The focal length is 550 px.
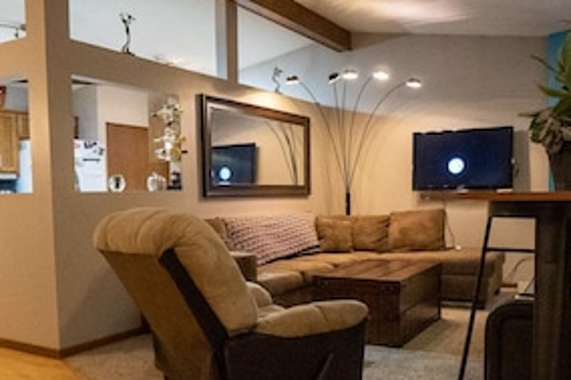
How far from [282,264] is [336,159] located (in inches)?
91.9

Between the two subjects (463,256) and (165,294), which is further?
(463,256)

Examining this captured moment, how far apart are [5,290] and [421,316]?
2961mm

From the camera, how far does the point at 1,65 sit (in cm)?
377

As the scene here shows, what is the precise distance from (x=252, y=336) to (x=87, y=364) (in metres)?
1.67

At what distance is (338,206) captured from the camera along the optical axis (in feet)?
22.1

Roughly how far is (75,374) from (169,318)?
1309 mm

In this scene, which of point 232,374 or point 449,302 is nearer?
point 232,374

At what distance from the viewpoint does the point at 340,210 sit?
22.0ft

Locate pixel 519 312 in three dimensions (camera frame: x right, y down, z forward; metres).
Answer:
(0.94, 0.50, 2.12)

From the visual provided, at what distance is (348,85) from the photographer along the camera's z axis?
6.55 meters

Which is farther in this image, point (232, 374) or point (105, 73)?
point (105, 73)

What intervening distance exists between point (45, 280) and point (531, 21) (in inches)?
183

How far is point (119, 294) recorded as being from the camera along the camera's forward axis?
3.96 metres

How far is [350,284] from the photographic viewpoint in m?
3.72

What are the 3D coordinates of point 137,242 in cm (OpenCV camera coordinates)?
(-55, 21, 208)

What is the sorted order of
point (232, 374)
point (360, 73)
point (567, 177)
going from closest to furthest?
point (567, 177)
point (232, 374)
point (360, 73)

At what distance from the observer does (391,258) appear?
16.2 ft

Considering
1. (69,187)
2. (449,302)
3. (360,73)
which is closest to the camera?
(69,187)

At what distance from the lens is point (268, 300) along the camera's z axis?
2950mm

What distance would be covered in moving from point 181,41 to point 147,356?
370cm

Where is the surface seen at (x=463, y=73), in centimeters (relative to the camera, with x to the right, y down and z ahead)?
(194, -124, 598)

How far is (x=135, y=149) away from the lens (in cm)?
680
